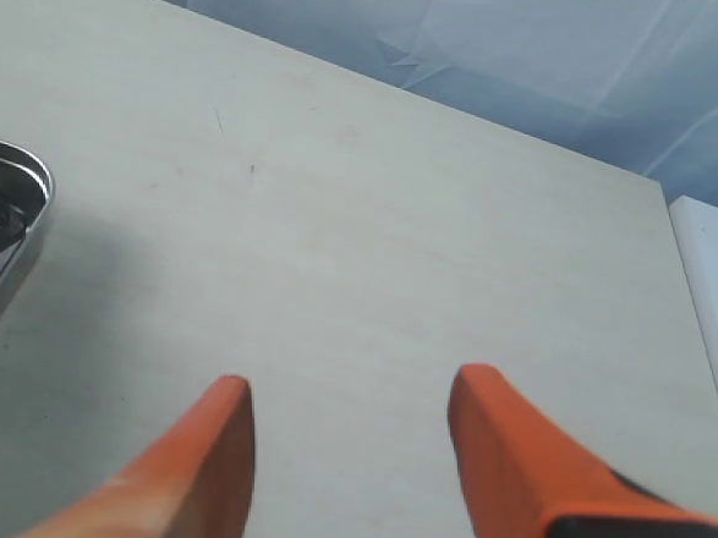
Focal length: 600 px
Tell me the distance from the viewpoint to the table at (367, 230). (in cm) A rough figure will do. Somewhere near 52 cm.
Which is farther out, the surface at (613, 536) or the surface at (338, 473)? The surface at (338, 473) is more distant.
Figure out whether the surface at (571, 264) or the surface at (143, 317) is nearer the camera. The surface at (143, 317) is nearer.
